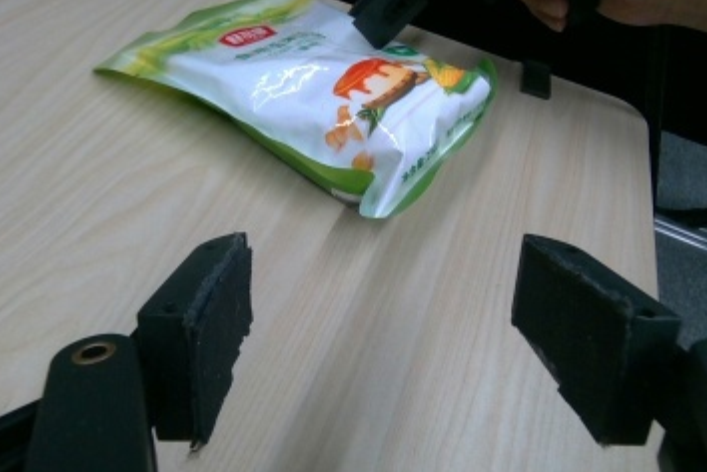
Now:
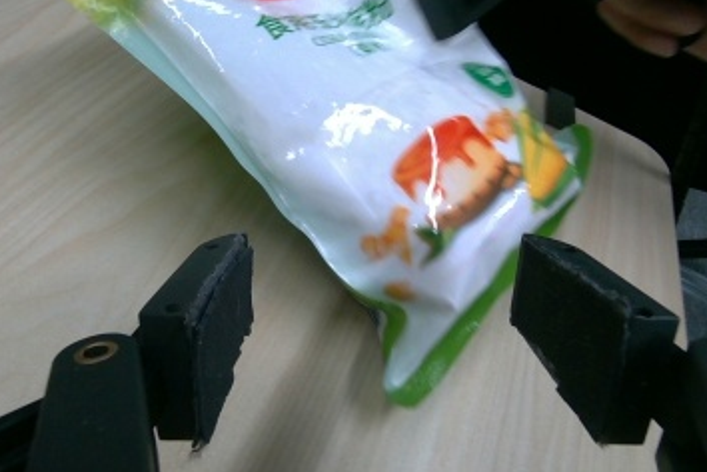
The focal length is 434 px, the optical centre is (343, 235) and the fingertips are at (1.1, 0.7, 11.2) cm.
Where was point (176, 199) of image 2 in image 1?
[185, 183]
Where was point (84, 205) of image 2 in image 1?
[112, 193]
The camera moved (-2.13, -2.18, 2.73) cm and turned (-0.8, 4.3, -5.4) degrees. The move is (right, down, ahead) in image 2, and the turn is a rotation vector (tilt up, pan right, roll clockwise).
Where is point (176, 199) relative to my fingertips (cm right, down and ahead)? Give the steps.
Match in image 1: (185, 183)
Lens distortion: small
Corrected for the turn = (185, 183) rotated by (0.8, -4.3, 5.4) degrees = (153, 158)
Disparity in y = 158 - 199 = -41 px
Pixels from centre = 158 - 235 = -77 px
Depth = (focal length · move down - pixels from centre · move ahead) / disparity = (434 · (-2.18) - (-77) · 2.73) / (-41) = (-946.12 - (-210.21)) / (-41) = -735.91 / (-41) = 17.9 cm
Right of the camera = (x - centre x) · depth / focal length = (176 - 343) · 17.9 / 434 = -6.9 cm
Down from the camera = (y - centre y) · depth / focal length = (199 - 235) · 17.9 / 434 = -1.5 cm
Offset = (right, down, depth) - fingertips = (-6.9, -1.5, 17.9) - (1.1, 0.7, 11.2) = (-8.0, -2.2, 6.7) cm
Would closing now pinch that exact spot? no
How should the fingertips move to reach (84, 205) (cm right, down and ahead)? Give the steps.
Match in image 1: (112, 193)
Lens distortion: small
Corrected for the turn = (112, 193) rotated by (0.8, -4.3, 5.4) degrees = (74, 161)
Disparity in y = 161 - 205 = -44 px
Pixels from centre = 161 - 235 = -74 px
Depth = (focal length · move down - pixels from centre · move ahead) / disparity = (434 · (-2.18) - (-74) · 2.73) / (-44) = (-946.12 - (-202.02)) / (-44) = -744.1 / (-44) = 16.9 cm
Right of the camera = (x - centre x) · depth / focal length = (84 - 343) · 16.9 / 434 = -10.1 cm
Down from the camera = (y - centre y) · depth / focal length = (205 - 235) · 16.9 / 434 = -1.2 cm
Offset = (right, down, depth) - fingertips = (-10.1, -1.2, 16.9) - (1.1, 0.7, 11.2) = (-11.2, -1.9, 5.7) cm
Would closing now pinch that exact spot? no
